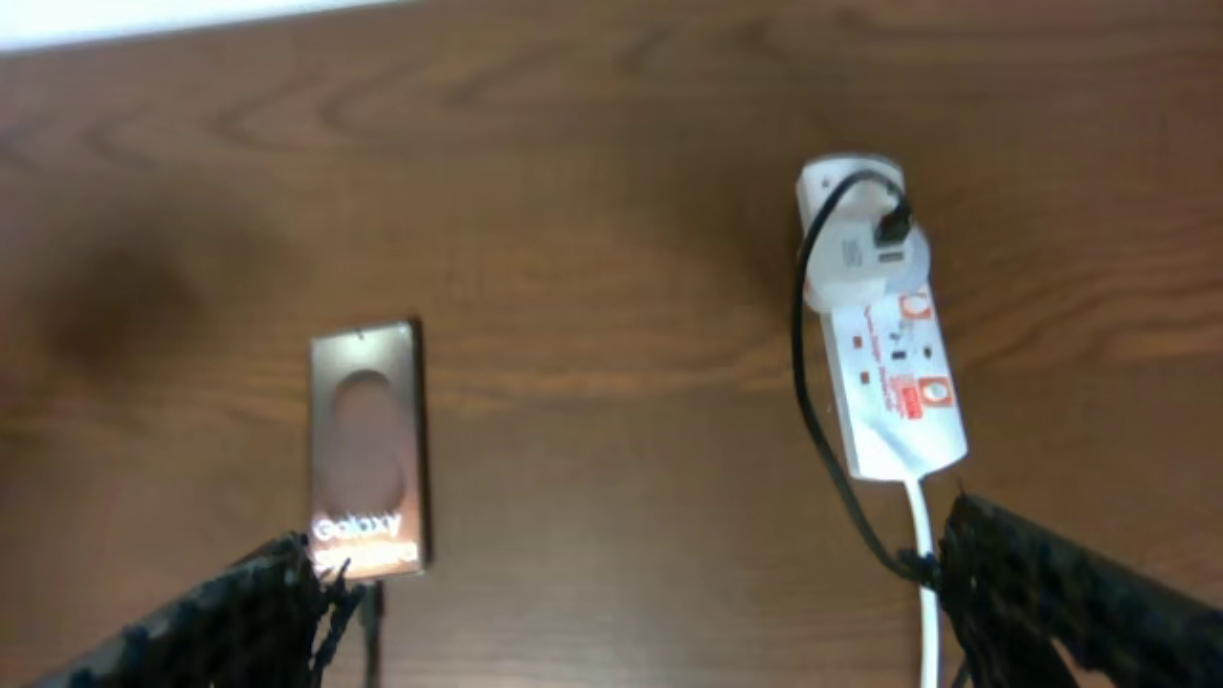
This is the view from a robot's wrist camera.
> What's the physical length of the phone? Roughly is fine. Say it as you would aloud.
Sixteen centimetres.
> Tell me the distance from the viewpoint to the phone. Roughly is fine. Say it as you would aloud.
Forty centimetres.
